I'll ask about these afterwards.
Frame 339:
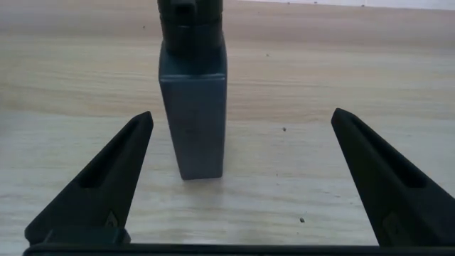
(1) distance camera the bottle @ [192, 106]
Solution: Approx. 12.8 centimeters
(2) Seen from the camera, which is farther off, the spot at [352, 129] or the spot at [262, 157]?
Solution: The spot at [262, 157]
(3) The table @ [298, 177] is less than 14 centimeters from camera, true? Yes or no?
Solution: No
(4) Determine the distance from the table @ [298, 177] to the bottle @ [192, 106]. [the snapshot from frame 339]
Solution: Approx. 12.5 centimeters
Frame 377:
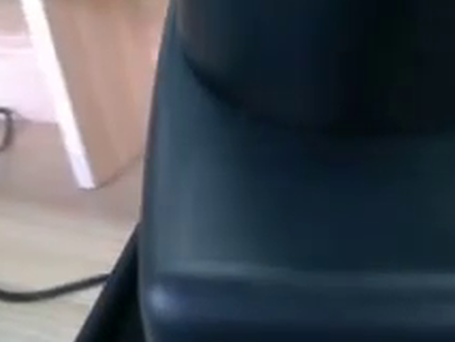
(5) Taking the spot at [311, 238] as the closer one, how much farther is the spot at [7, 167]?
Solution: Approx. 59.6 centimeters
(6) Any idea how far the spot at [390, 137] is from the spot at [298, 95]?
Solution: Approx. 0.9 centimeters
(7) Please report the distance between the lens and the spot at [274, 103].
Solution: Approx. 6.1 centimeters
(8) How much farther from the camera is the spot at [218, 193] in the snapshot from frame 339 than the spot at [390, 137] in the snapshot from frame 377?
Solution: 13.0 centimeters
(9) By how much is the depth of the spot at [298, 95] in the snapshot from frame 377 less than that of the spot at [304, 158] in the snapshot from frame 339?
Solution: 15.7 centimeters
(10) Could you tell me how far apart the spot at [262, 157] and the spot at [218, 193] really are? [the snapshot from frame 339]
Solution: Approx. 5.3 centimeters
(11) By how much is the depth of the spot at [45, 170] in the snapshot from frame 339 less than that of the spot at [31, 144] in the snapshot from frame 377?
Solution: 50.1 centimeters
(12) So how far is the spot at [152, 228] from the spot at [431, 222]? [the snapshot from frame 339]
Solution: Approx. 16.0 centimeters
